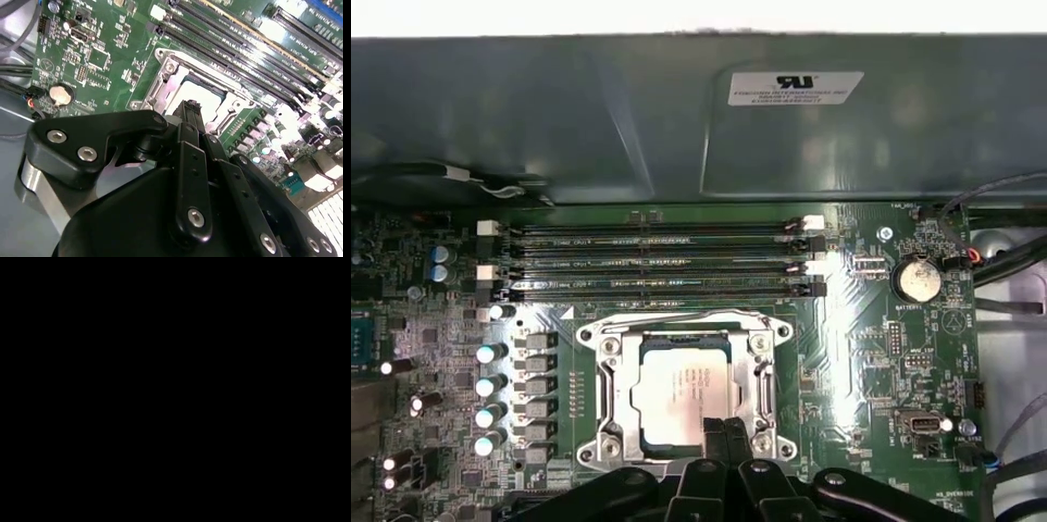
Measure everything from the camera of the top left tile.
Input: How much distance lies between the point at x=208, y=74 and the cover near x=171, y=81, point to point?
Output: Close to 32 mm.
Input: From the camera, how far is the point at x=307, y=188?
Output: It's roughly 233 mm from the lens.
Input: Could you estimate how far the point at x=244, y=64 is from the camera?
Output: Somewhere near 175 mm.
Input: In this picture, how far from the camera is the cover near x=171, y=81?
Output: Approximately 182 mm.
